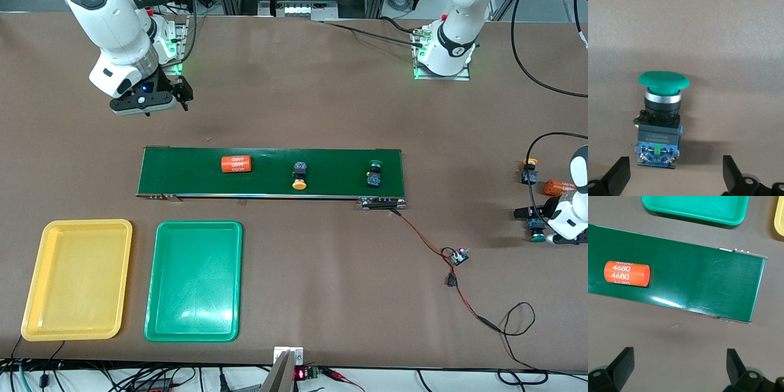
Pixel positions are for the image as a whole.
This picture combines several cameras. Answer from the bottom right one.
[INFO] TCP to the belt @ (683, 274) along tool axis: 20.1 centimetres
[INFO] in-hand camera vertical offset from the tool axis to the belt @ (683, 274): 8.3 centimetres up
